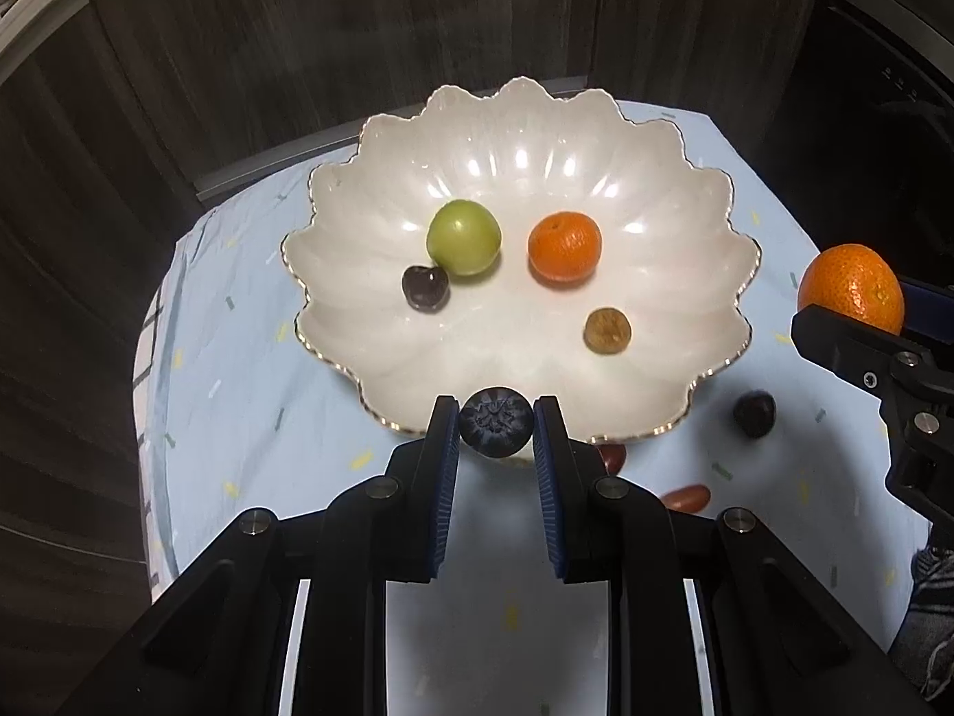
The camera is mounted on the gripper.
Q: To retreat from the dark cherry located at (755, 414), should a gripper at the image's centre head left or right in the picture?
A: left
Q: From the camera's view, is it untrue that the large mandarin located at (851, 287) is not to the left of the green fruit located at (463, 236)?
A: no
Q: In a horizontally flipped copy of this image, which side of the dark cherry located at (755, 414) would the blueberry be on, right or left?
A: right
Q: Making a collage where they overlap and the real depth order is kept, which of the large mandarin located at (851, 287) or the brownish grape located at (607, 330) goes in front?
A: the large mandarin
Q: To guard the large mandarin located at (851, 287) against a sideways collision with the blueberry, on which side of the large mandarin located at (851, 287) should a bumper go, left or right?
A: left
